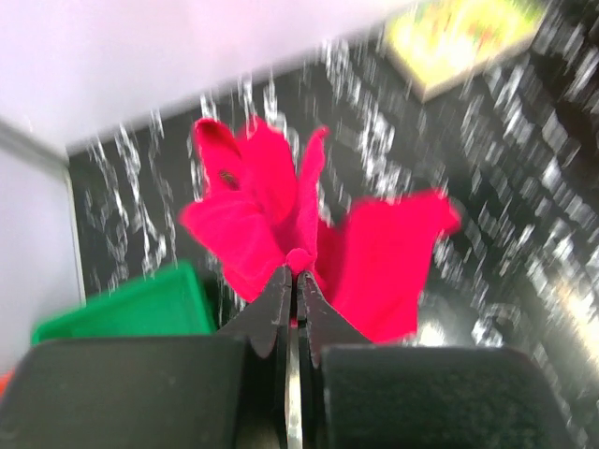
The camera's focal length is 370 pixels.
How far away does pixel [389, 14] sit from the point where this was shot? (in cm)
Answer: The camera is separated from pixel [389, 14] by 60.6 centimetres.
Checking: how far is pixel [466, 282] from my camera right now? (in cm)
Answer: In this image, the depth of pixel [466, 282] is roughly 48.4 centimetres.
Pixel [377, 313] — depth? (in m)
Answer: The depth of pixel [377, 313] is 0.462 metres.
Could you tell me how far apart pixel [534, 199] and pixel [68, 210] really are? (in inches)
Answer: The distance separating pixel [534, 199] and pixel [68, 210] is roughly 28.8 inches.
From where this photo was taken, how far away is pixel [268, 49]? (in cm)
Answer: Pixel [268, 49] has a depth from the camera of 59.6 centimetres.
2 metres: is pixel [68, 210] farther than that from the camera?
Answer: no
